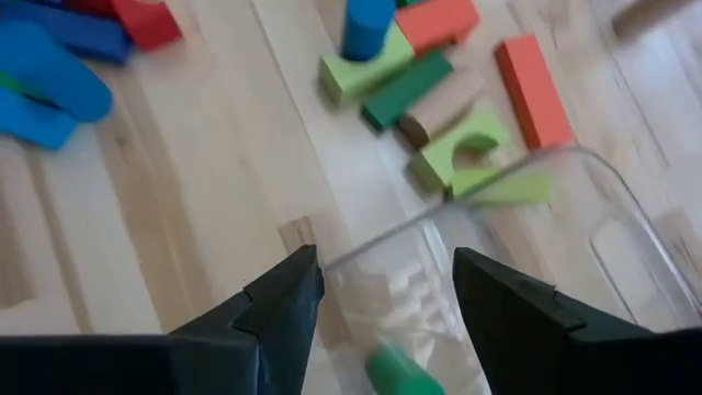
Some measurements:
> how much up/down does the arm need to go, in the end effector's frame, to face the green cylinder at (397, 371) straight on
The tool-frame vertical offset from the gripper line to the green cylinder at (397, 371) comes out to 0.099 metres down.
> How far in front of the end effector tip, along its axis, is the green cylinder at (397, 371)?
The approach-axis offset between the TCP and the green cylinder at (397, 371) is 0.053 metres.
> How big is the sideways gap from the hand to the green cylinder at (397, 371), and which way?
The side-to-side move that centers the gripper on the green cylinder at (397, 371) is 0.011 metres right.
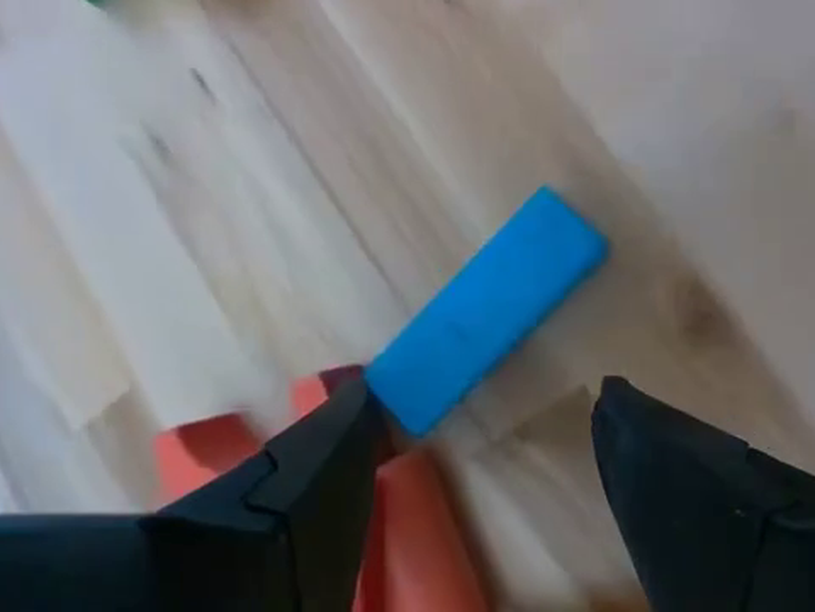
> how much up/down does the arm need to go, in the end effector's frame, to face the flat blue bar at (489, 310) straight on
The tool-frame vertical offset from the gripper line to the flat blue bar at (489, 310) comes out to 0.005 metres up.
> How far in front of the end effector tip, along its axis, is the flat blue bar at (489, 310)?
The approach-axis offset between the TCP and the flat blue bar at (489, 310) is 0.043 metres.
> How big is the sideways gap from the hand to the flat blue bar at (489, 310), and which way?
The side-to-side move that centers the gripper on the flat blue bar at (489, 310) is 0.005 metres right.
